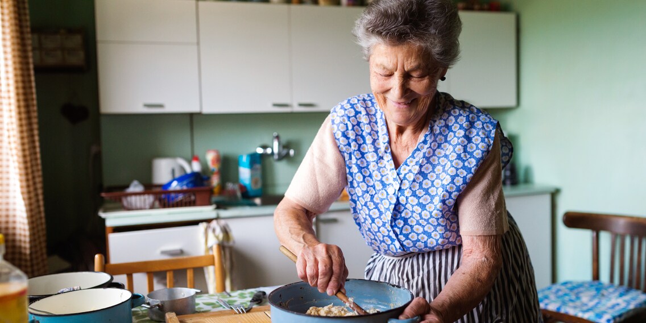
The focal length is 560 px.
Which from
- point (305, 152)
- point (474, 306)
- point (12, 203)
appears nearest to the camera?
point (474, 306)

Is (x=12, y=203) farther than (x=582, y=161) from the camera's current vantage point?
No

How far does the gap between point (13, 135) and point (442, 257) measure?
6.19 ft

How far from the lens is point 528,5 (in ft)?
10.6

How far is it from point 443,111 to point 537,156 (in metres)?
2.21

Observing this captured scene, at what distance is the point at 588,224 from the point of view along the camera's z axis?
249 centimetres

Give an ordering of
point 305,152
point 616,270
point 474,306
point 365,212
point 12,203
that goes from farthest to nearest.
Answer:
1. point 305,152
2. point 616,270
3. point 12,203
4. point 365,212
5. point 474,306

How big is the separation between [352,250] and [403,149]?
159 centimetres

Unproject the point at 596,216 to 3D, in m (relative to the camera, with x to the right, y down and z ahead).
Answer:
(1.22, 0.25, 2.47)

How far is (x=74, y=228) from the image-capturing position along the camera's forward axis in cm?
310

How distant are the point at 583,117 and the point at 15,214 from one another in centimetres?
273

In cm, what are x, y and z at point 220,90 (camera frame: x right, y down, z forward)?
(-52, -36, 285)

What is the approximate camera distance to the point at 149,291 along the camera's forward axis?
1.64 m

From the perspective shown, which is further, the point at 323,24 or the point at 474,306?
the point at 323,24

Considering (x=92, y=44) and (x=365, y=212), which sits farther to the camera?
(x=92, y=44)

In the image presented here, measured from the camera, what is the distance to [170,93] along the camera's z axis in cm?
278

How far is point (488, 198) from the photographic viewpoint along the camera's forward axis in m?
1.18

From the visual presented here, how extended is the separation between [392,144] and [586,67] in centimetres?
200

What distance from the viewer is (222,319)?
1.19 m

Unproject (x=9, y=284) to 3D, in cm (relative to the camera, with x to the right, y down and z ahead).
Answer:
(-41, 16, 72)

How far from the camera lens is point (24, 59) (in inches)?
95.7

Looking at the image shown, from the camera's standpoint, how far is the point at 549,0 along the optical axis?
10.1 feet

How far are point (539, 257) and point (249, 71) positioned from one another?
6.25 ft
